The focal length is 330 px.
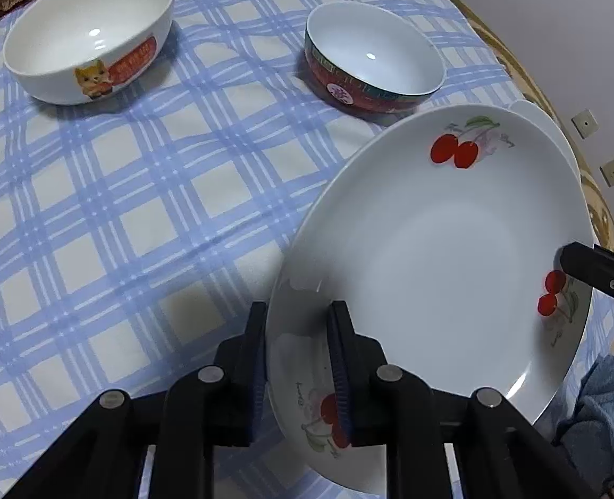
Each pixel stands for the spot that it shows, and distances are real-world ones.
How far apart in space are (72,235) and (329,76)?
7.49 inches

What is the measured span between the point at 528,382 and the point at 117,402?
205 millimetres

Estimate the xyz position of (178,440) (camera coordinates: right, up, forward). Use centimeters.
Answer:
(-2.6, -4.0, 5.6)

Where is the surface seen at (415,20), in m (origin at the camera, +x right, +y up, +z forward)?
(0.127, 0.259, 0.293)

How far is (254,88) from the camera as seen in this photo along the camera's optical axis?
0.209 m

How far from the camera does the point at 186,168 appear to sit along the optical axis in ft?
0.615

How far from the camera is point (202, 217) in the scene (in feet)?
0.609

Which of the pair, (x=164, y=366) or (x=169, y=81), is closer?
(x=164, y=366)

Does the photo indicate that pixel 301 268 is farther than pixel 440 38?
No

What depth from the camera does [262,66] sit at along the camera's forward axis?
21.8cm

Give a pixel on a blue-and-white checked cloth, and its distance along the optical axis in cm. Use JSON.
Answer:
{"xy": [118, 211], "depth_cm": 17.2}

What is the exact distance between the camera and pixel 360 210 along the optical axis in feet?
0.392

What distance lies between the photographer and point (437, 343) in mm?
149

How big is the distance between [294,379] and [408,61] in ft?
0.817

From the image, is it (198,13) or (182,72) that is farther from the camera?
(198,13)

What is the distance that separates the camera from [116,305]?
0.529 ft

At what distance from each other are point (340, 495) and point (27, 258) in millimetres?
245

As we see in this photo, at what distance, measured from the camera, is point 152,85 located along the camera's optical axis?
198mm
